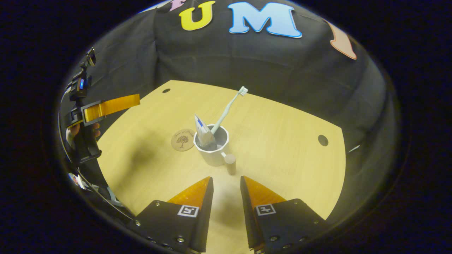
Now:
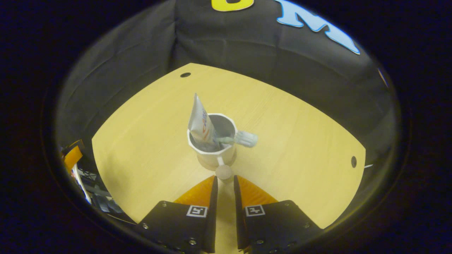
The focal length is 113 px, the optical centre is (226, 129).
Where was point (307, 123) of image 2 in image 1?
[259, 110]
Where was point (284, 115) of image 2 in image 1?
[238, 107]
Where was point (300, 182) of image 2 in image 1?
[254, 153]
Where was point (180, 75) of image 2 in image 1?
[163, 91]
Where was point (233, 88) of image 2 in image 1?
[200, 95]
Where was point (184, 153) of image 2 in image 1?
[165, 140]
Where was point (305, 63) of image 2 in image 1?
[254, 64]
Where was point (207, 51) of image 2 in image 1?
[182, 69]
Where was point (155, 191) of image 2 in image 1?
[144, 170]
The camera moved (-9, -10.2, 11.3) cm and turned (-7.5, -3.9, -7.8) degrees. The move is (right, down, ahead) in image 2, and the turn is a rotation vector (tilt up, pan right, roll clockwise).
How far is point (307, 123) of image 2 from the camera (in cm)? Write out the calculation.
In image 1: (259, 110)
Lens distortion: too large to triangulate
Depth ≈ 31.4 cm
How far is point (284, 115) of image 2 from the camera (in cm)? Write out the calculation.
In image 1: (238, 107)
Lens distortion: too large to triangulate
Depth ≈ 33.3 cm
